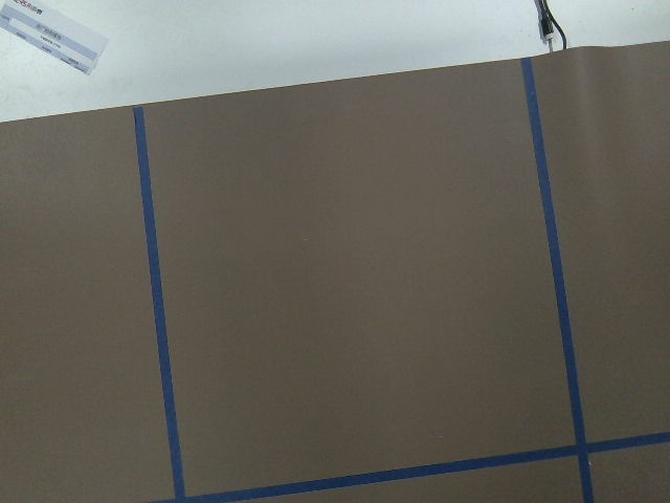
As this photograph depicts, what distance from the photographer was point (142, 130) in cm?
49.5

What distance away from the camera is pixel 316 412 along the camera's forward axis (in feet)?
1.592

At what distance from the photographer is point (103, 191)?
0.492 m

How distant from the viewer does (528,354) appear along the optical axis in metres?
0.490

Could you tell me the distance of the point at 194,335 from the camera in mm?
487

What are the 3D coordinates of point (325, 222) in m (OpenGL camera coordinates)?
(-0.010, 0.031, -0.493)

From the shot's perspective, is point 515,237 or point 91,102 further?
point 91,102

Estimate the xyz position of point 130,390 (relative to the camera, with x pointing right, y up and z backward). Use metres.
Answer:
(-0.204, -0.136, -0.484)

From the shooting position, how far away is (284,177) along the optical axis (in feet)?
1.623

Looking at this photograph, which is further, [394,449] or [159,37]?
[159,37]

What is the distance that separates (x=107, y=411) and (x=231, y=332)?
0.478 ft

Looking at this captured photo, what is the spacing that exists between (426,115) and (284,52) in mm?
218

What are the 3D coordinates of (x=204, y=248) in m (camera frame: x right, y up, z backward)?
(-0.132, 0.005, -0.491)

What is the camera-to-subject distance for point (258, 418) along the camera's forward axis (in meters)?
0.484

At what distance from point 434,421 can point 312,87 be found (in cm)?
36.0

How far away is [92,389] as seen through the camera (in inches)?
19.06

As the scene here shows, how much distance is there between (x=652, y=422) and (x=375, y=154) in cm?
39.0

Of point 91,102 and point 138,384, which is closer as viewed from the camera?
point 138,384

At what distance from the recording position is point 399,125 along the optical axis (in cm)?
49.8

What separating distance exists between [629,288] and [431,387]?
0.739ft

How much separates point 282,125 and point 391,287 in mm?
199
